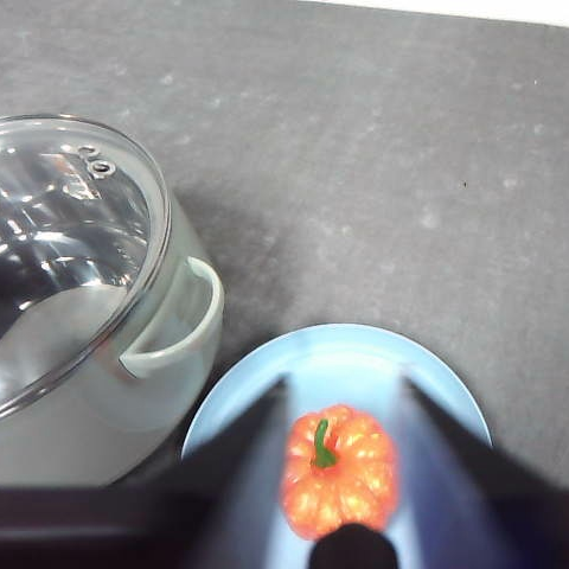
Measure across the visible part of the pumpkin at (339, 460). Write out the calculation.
Physical size ≈ 6.7 cm
Opposite edges: (339, 404), (339, 525)
Size in pixels = 525 − 404 = 121 px
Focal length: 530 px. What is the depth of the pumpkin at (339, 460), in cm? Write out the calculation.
Distance from the camera = focal length × physical size ÷ size in pixels = 530 × 6.7 ÷ 121 = 29.3 cm
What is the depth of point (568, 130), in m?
0.535
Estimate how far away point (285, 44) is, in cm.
66.0
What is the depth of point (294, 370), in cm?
39.7
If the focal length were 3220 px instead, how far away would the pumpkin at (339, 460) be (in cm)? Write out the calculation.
Distance from the camera = focal length × physical size ÷ size in pixels = 3220 × 6.7 ÷ 121 = 178.3 cm
